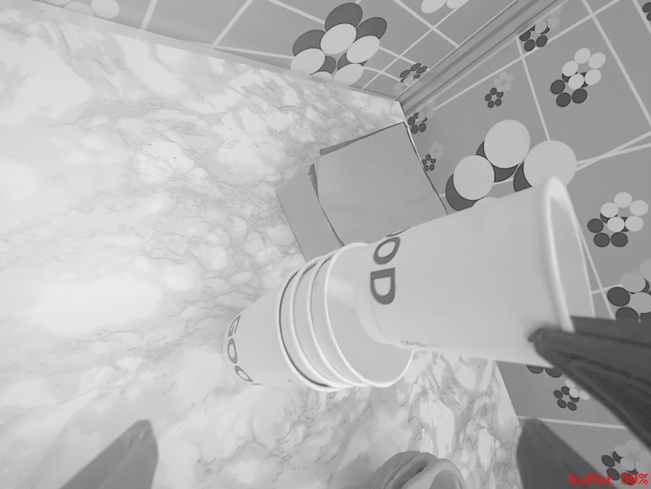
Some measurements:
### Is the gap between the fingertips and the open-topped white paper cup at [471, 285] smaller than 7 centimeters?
No

